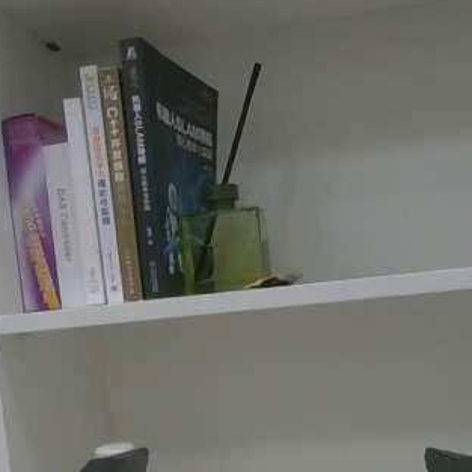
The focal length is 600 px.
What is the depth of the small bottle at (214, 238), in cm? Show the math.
Real size ≈ 9.1 cm
Endpoints: (181, 241), (264, 234)
Size in the image = √((264 - 181)² + (241 - 234)²) = 83 px
Depth = focal length × real size / size in the image = 600 × 9.1 / 83 = 65.8 cm
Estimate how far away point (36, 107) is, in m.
0.687
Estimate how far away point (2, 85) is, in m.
0.620
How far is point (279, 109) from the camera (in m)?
0.743
